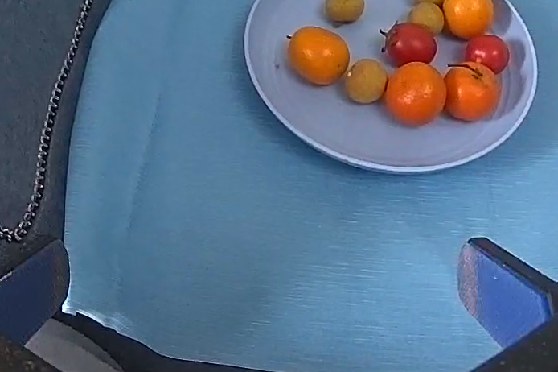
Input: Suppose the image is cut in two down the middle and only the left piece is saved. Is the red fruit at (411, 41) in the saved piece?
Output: no
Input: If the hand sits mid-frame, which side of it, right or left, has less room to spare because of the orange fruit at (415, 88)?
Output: right
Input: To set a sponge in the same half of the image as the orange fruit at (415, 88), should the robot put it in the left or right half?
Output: right
